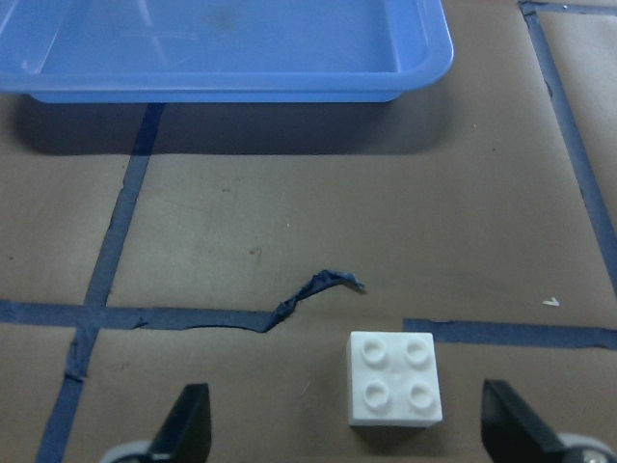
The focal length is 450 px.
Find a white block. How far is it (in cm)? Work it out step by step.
Location: (392, 383)
Edge pixels: (394, 333), (394, 425)
Size in the image = 425 - 333 = 92 px
Real size ~ 3.3 cm
Depth = focal length * real size / size in the image = 450 * 3.3 / 92 = 16.1 cm
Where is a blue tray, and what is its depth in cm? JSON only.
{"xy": [67, 50], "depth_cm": 28.4}
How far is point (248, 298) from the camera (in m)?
0.202
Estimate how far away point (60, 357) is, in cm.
18.7
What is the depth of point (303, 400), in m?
0.180
